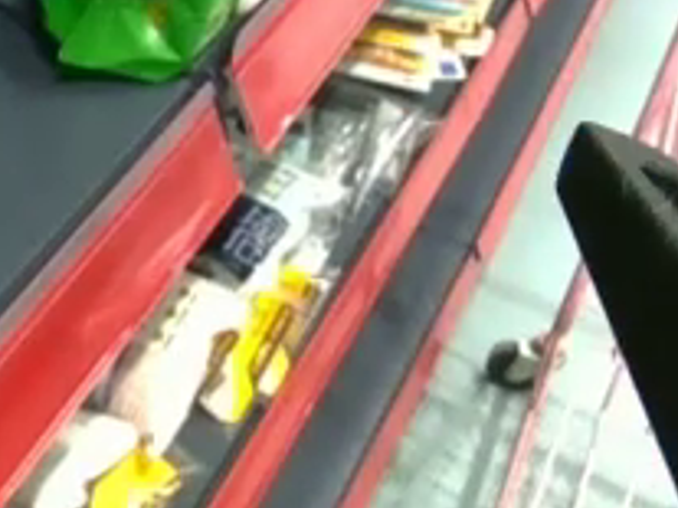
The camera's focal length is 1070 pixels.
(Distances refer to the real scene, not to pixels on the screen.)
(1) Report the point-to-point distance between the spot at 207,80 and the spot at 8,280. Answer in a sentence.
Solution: The real-world distance between the spot at 207,80 and the spot at 8,280 is approximately 12.7 cm.
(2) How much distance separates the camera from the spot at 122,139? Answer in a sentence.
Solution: Relative to the camera, the spot at 122,139 sits at a depth of 37.5 cm.
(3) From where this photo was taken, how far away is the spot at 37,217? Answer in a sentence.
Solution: The range from the camera to the spot at 37,217 is 34.0 cm.
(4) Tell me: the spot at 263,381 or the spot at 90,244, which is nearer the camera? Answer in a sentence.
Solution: Of the spot at 263,381 and the spot at 90,244, the camera is closer to the spot at 90,244.
